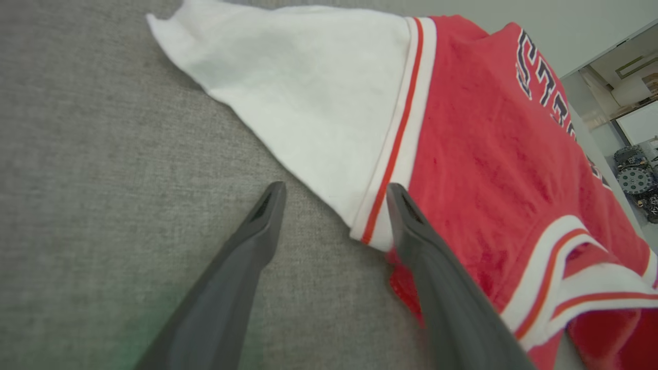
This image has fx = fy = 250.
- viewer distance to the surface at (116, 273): 69 millimetres
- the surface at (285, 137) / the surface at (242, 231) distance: 45 millimetres
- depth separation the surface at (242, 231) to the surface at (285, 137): 29 millimetres
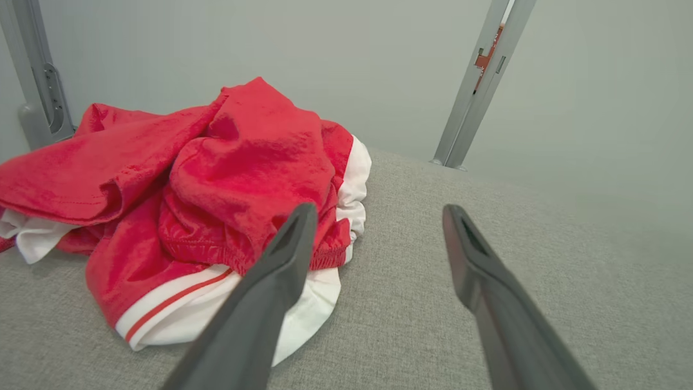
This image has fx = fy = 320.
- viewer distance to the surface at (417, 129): 724 millimetres
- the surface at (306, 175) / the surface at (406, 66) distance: 525 millimetres
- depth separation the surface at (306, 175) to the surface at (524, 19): 347 millimetres
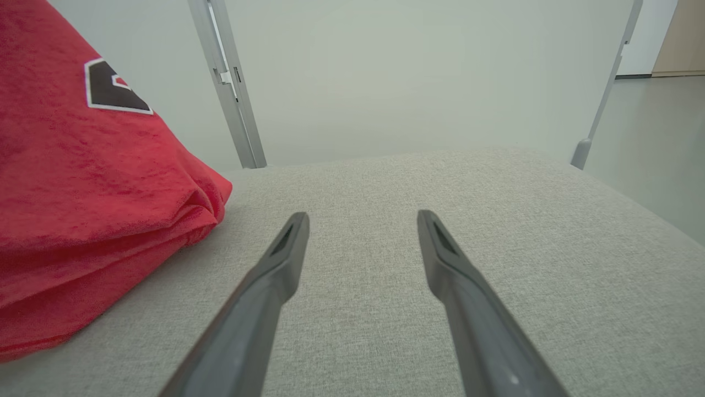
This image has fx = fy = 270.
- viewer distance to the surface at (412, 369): 176 millimetres
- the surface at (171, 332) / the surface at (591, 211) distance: 430 millimetres
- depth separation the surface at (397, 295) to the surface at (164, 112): 461 millimetres
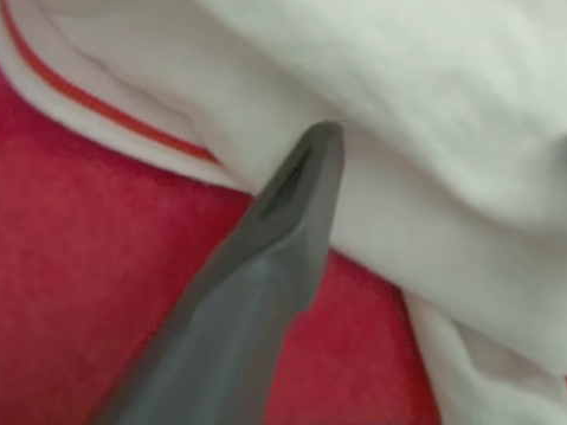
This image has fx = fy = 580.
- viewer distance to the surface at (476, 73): 89 millimetres
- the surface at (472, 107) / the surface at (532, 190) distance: 19 millimetres
